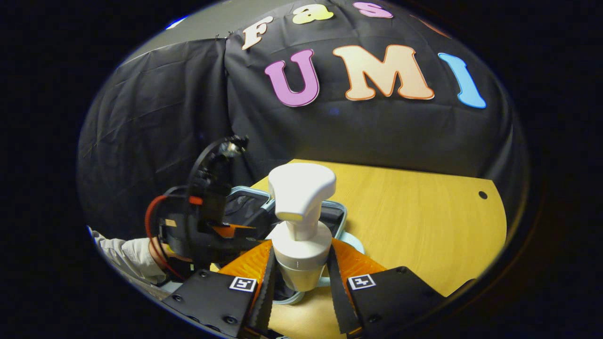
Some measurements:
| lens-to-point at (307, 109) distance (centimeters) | 66.1 |
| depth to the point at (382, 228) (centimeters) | 34.1 |
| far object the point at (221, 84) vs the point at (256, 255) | point at (221, 84) |
